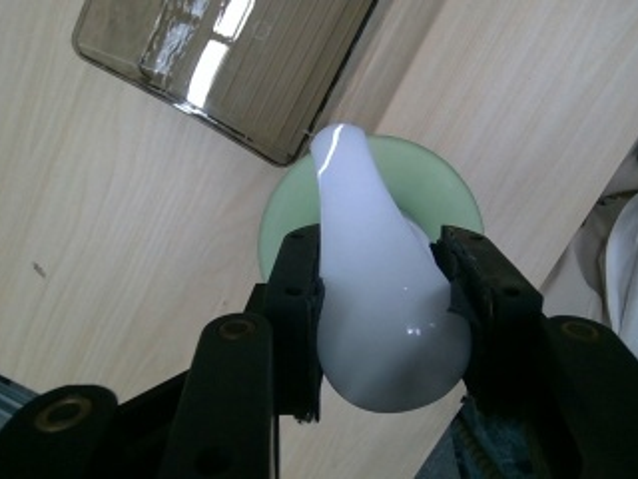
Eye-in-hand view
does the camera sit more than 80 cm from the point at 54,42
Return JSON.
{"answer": false}
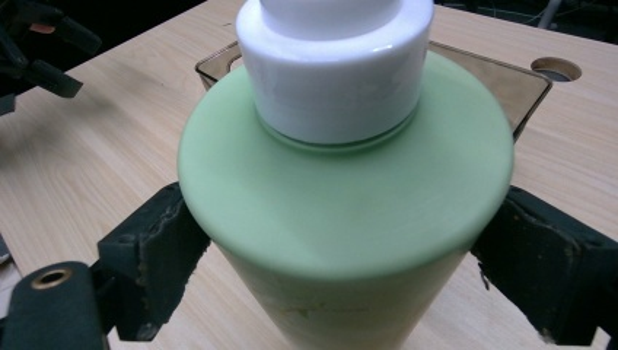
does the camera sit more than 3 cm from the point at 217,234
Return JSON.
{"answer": true}
